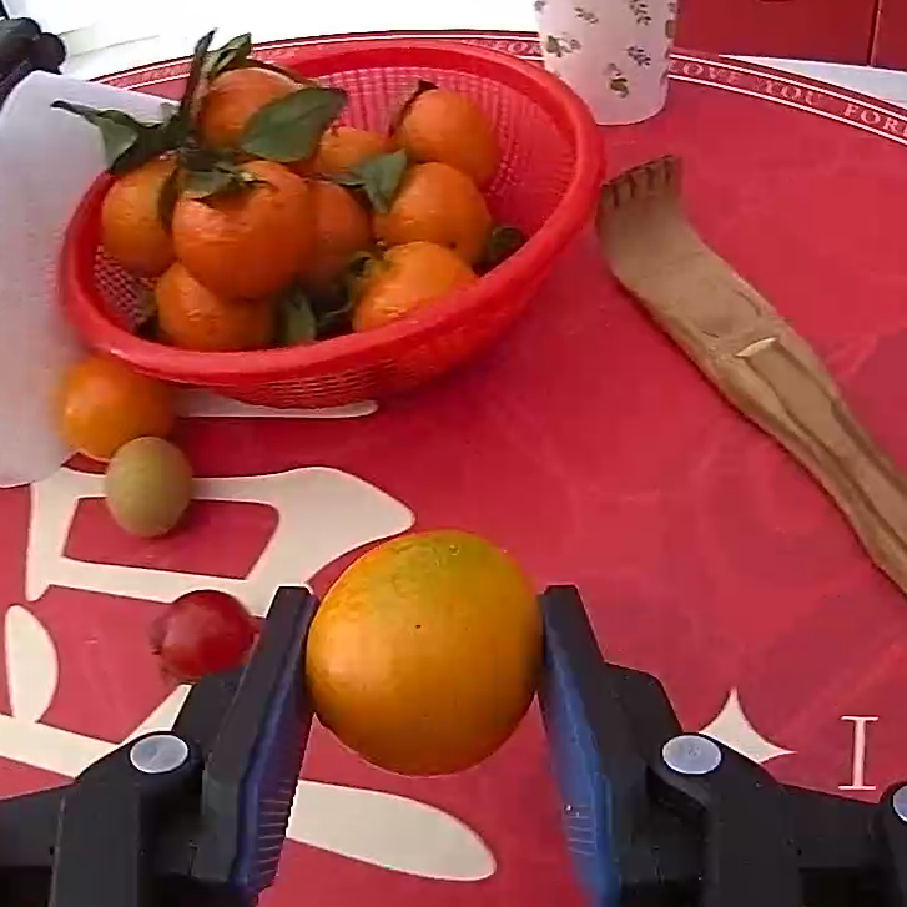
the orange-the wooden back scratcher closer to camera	orange
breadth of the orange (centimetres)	3
